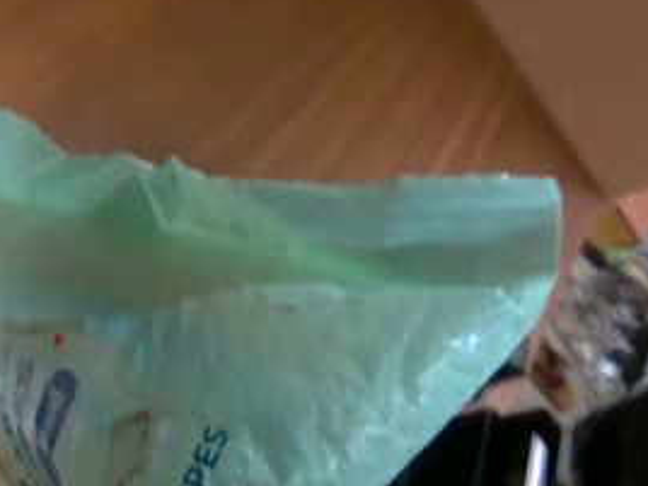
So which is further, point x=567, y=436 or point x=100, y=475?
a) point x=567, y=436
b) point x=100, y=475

a

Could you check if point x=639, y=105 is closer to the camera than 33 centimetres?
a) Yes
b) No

b

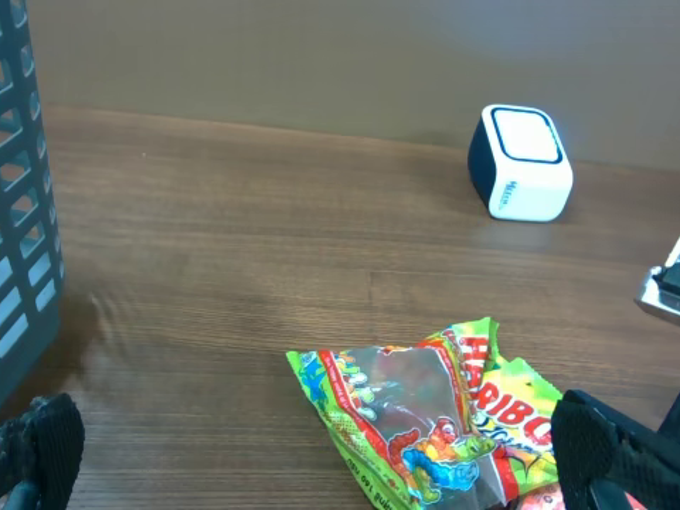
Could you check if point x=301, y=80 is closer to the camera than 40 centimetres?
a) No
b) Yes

a

